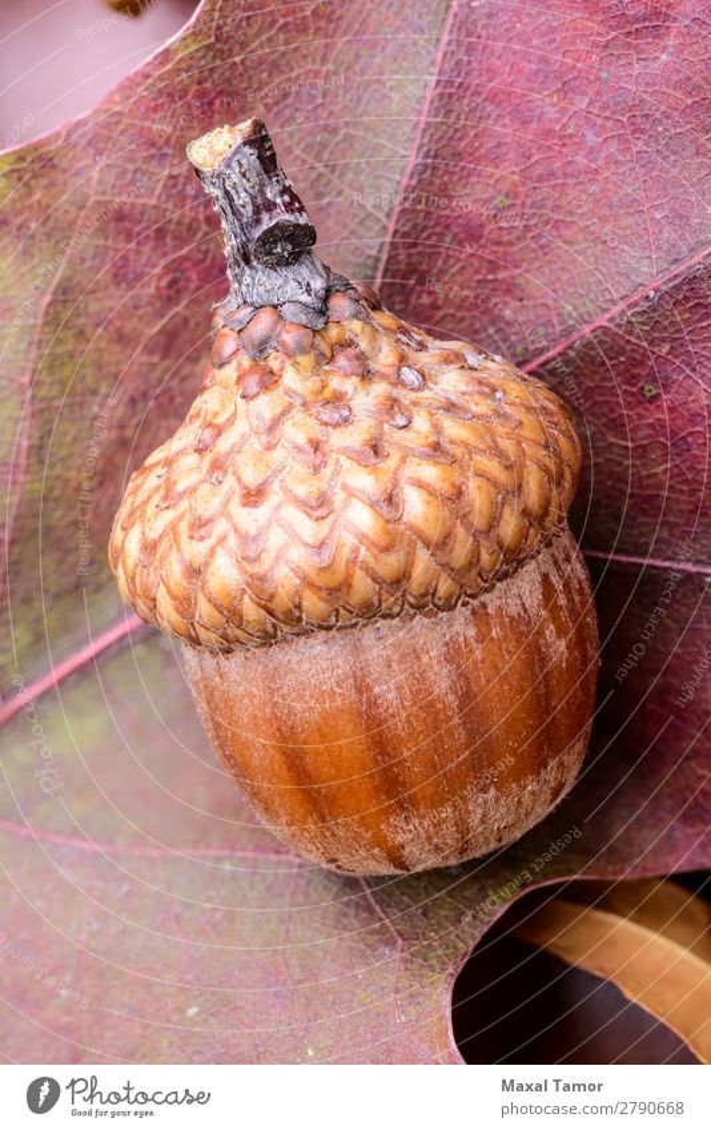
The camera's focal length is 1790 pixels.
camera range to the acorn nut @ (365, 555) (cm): 6.4
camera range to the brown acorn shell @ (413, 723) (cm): 6.6
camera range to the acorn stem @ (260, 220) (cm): 6.6
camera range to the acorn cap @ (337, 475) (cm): 6.4
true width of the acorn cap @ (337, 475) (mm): 19
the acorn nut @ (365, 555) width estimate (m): 0.016
